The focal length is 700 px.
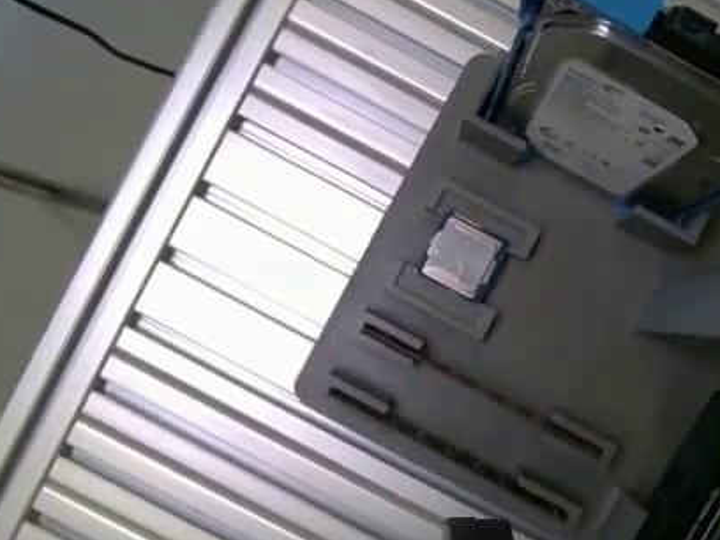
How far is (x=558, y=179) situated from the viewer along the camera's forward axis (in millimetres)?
359

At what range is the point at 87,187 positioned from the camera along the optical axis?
46.63 inches

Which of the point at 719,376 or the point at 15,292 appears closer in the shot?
the point at 719,376

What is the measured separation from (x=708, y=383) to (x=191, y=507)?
28.3 centimetres

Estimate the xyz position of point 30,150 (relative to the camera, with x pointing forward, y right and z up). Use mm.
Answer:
(1202, -531, 191)

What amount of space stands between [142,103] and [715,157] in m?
1.068

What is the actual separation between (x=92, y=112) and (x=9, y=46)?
174 millimetres

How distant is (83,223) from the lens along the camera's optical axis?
1.181 m

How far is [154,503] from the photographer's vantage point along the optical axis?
1.236 ft

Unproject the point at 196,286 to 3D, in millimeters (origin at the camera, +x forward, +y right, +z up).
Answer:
(381, -86, -9)

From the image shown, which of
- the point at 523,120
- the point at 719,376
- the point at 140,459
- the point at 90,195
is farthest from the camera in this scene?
the point at 90,195

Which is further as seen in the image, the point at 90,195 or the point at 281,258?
the point at 90,195

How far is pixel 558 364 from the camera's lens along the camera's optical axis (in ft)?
1.158

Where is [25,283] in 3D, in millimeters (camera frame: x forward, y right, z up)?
(1188, -541, -24)

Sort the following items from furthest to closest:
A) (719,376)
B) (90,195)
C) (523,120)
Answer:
(90,195) → (719,376) → (523,120)

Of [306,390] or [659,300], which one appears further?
[306,390]

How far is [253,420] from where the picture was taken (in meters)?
0.374

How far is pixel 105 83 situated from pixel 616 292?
3.440 ft

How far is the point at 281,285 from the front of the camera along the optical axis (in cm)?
37.7

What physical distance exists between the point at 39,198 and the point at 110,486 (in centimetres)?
92.9

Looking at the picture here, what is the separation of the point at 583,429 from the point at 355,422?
0.115 m

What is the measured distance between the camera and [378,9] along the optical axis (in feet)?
1.252

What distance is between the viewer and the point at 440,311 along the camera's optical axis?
35.1cm
